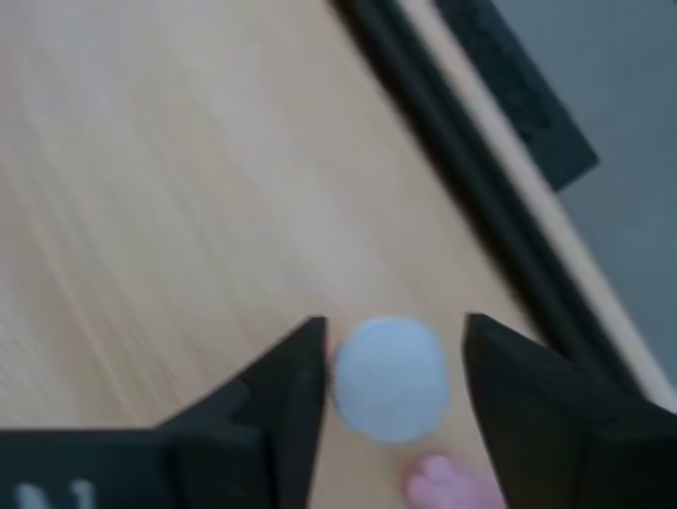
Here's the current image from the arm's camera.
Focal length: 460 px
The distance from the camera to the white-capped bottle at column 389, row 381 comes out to 94 mm.
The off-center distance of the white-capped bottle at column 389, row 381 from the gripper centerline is 3 mm left.
